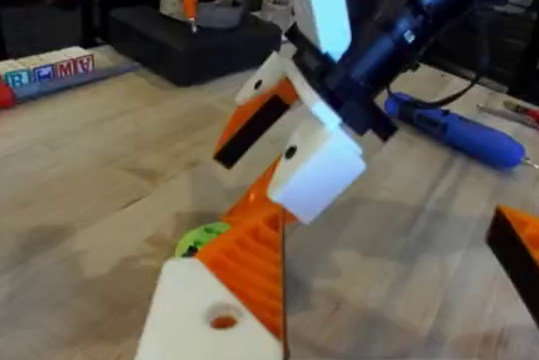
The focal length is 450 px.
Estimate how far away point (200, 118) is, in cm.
58.2
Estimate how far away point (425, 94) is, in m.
0.807
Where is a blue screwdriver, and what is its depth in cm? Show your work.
Location: (460, 132)
Opposite edges: (388, 98), (537, 168)
Apparent size = √((537 − 388)² + (168 − 98)²) = 165 px
Actual size ≈ 23.7 cm
Depth = focal length × actual size / apparent size = 450 × 23.7 / 165 = 64.6 cm
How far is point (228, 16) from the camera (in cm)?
68.9
